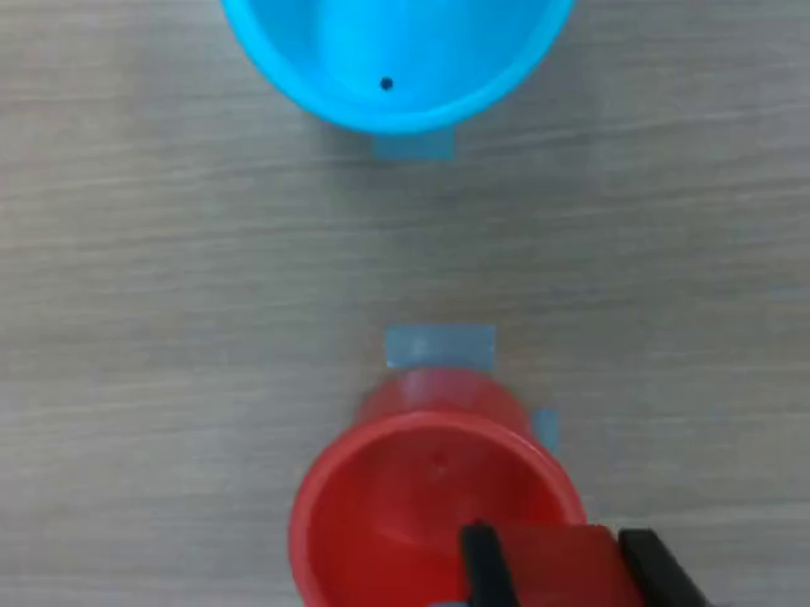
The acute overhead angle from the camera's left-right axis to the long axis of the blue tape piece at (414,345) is 0 deg.
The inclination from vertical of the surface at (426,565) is 9 deg.
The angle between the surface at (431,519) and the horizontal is 29 deg.
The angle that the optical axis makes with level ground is 77 deg.
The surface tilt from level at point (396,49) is 4 deg.
